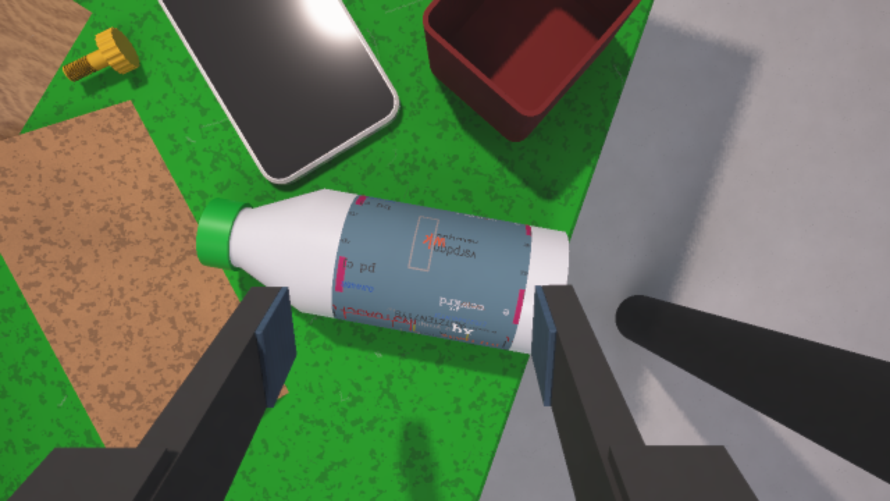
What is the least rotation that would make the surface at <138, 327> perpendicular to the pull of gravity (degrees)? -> roughly 26 degrees
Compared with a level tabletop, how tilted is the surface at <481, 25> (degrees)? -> roughly 0 degrees
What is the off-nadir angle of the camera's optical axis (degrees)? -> roughly 1 degree
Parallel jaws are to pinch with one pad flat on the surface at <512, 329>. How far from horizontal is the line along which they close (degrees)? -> roughly 55 degrees
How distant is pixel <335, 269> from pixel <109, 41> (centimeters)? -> roughly 15.2 cm
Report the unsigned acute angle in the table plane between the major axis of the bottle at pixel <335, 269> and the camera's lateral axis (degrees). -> roughly 10 degrees
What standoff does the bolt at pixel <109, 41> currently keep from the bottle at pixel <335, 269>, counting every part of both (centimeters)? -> roughly 7.9 cm
